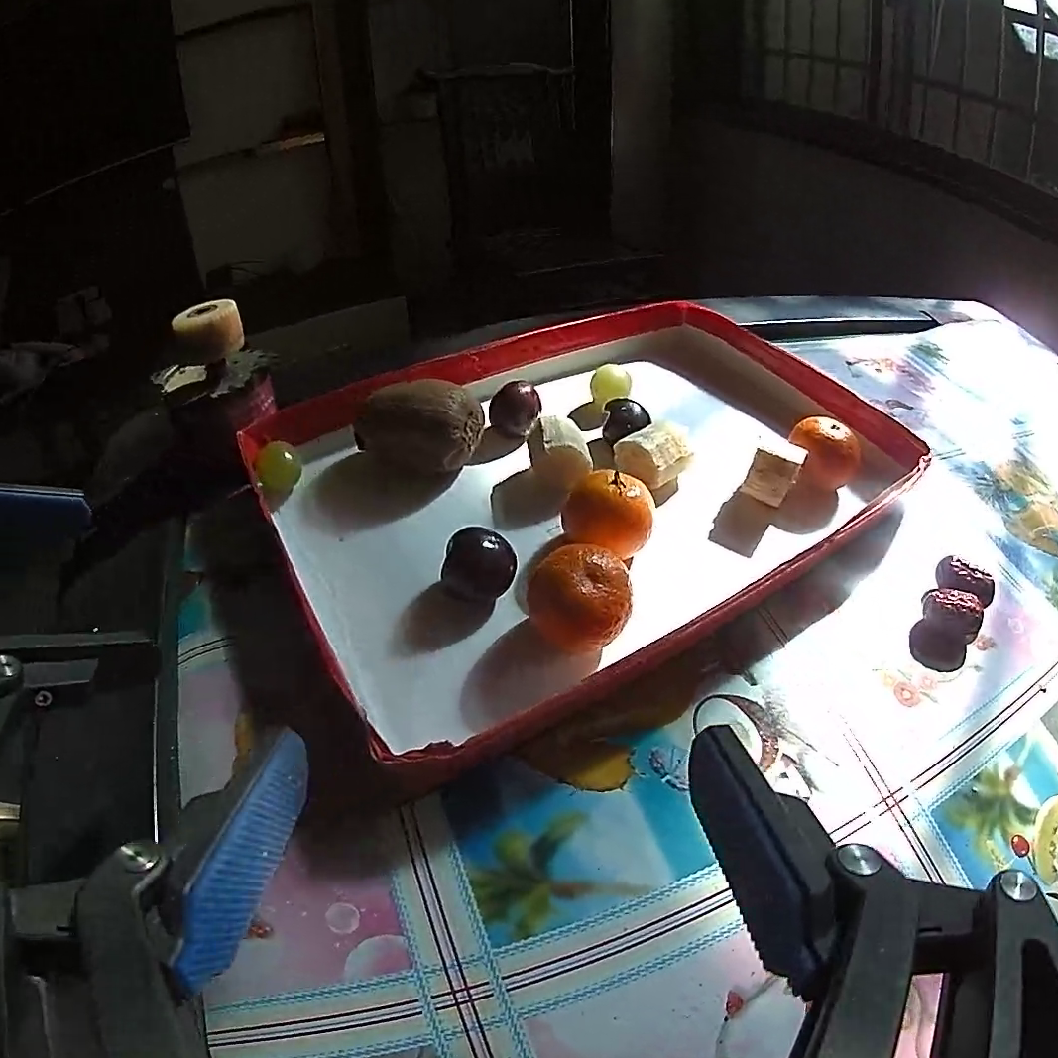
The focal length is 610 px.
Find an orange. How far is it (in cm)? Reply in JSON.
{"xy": [581, 597], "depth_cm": 19.5}
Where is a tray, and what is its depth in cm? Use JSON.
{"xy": [443, 682], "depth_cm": 20.7}
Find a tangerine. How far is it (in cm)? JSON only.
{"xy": [829, 444], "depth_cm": 25.2}
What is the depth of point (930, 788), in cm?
16.6
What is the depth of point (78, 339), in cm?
156.6
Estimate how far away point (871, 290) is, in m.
1.215
